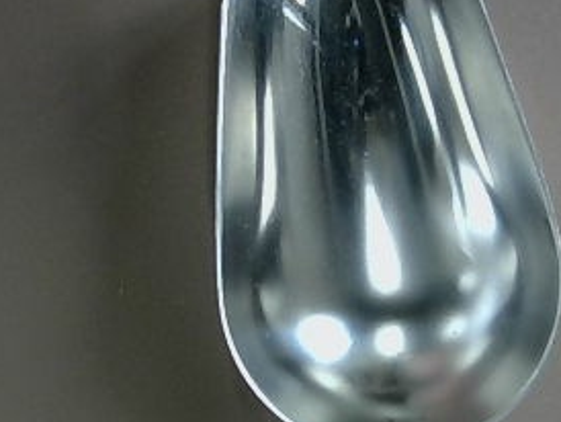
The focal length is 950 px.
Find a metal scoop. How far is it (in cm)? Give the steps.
Pixel: (390, 240)
Opposite edges: (228, 336), (551, 336)
Apparent size = 551 - 228 = 323 px
Real size: about 9.1 cm
Depth = focal length * real size / apparent size = 950 * 9.1 / 323 = 26.8 cm
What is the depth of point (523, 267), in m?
0.272
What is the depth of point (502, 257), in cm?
27.4
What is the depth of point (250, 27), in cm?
26.4
